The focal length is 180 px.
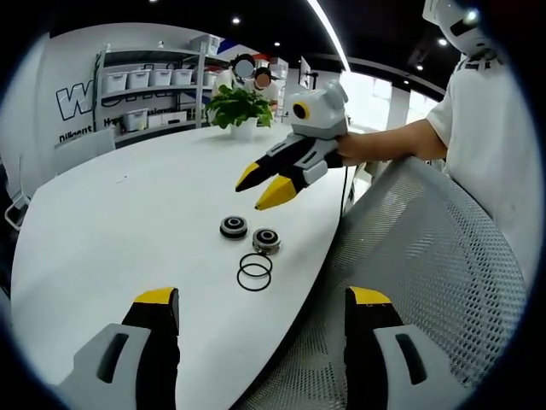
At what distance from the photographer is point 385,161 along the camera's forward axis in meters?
0.275

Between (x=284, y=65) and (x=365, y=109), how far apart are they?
105.47 inches

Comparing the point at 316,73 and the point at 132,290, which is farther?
the point at 316,73

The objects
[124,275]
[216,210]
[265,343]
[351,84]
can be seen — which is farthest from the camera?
[351,84]

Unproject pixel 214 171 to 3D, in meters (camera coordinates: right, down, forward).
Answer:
(-0.161, -0.106, 0.503)

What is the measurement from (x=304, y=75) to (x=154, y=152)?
1.917 m

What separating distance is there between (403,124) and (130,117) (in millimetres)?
6307

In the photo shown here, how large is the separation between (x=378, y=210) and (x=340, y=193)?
203mm

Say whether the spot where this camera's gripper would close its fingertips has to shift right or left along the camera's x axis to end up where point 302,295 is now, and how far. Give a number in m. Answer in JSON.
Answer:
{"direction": "right", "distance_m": 0.037}

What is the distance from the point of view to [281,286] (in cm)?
21.1

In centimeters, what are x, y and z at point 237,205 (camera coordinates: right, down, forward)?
(-6.5, -0.5, 36.0)

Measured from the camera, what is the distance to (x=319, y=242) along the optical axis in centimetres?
29.0

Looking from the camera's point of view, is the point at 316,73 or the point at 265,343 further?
the point at 316,73

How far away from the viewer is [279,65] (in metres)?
3.450

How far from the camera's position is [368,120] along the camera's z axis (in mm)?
4370

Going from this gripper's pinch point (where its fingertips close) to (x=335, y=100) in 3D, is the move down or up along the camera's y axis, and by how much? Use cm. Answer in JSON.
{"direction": "up", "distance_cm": 19.5}

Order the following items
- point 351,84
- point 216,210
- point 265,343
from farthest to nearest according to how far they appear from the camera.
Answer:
point 351,84, point 216,210, point 265,343

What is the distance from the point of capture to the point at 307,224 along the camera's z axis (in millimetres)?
330

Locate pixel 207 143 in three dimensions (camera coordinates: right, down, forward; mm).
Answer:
(-300, -309, 801)

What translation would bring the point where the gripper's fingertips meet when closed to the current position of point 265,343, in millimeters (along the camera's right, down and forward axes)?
(-8, 79, 30)

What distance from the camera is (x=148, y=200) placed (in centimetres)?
33.8

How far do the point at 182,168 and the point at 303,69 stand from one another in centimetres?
197.6

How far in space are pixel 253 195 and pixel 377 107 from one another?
225.16 inches

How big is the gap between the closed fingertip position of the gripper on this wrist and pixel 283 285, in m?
0.106

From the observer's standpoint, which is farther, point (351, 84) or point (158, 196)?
point (351, 84)

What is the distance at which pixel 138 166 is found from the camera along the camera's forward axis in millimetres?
510

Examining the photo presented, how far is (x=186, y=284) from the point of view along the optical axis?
7.60 inches
